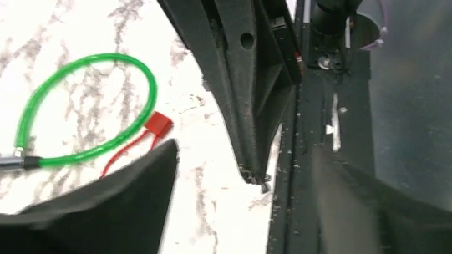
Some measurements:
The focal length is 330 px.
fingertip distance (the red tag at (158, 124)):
15.1 in
